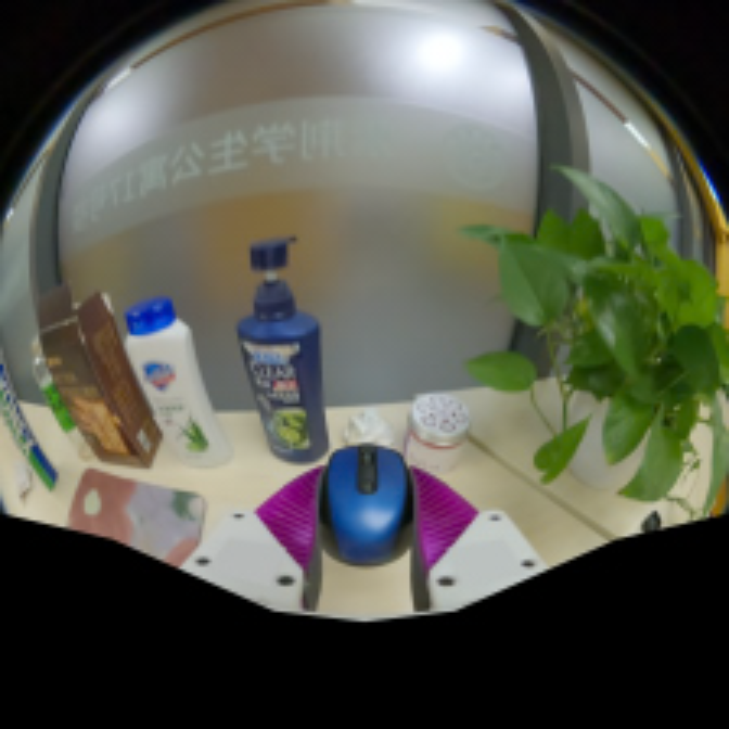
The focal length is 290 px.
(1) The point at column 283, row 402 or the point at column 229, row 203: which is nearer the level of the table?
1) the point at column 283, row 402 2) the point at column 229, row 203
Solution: 1
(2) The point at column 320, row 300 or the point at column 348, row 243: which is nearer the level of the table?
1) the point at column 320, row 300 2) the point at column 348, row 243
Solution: 1
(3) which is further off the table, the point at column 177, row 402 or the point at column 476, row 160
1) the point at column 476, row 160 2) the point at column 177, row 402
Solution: 1
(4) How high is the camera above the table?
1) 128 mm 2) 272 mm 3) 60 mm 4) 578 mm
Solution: 2
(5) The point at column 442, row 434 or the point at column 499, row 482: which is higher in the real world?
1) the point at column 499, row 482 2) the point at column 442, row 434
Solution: 2
